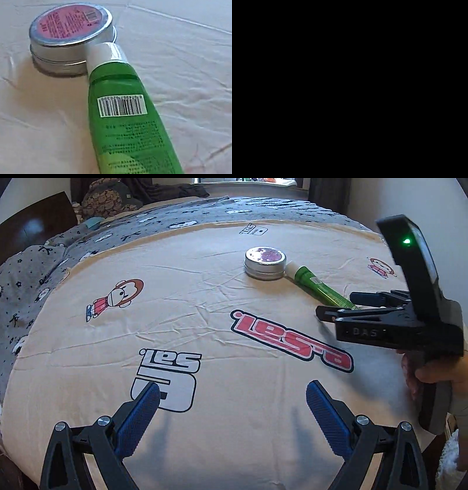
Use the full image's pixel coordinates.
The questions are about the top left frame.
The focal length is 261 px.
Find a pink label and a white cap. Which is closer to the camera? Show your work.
Pink label: at (70, 23), depth ≈ 18.5 cm
White cap: at (106, 54), depth ≈ 16.2 cm
Compare the depths: 16.2 < 18.5
Closer: white cap
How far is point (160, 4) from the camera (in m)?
0.253
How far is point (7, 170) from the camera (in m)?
0.137
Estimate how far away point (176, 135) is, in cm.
15.0
